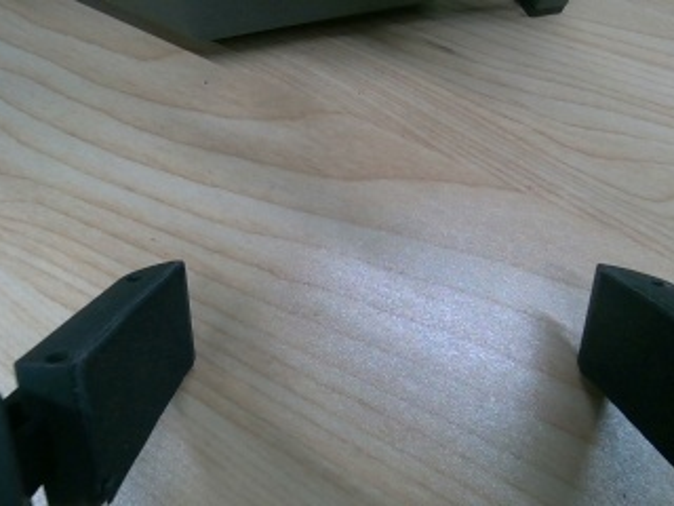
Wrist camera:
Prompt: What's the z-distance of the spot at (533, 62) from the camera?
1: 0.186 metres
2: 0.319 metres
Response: 1

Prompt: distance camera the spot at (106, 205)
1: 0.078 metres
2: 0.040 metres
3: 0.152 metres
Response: 3

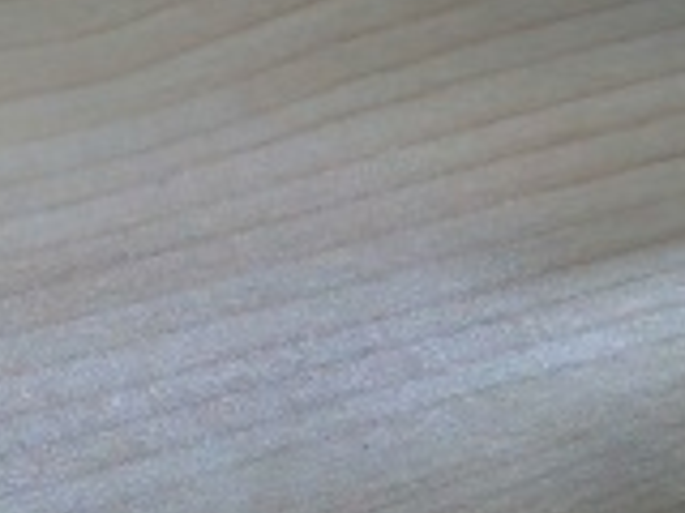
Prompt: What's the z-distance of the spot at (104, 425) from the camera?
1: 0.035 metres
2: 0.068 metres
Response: 2

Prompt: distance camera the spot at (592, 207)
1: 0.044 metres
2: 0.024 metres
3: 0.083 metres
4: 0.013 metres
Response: 3

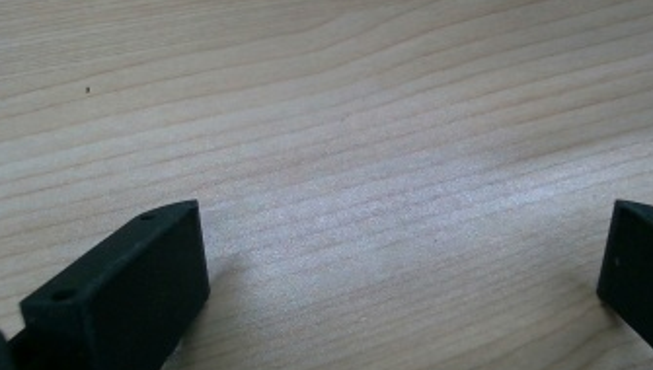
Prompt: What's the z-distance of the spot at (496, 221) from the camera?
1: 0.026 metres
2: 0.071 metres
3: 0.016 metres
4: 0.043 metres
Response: 2

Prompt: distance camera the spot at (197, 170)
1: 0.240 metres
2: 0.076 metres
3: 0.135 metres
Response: 2

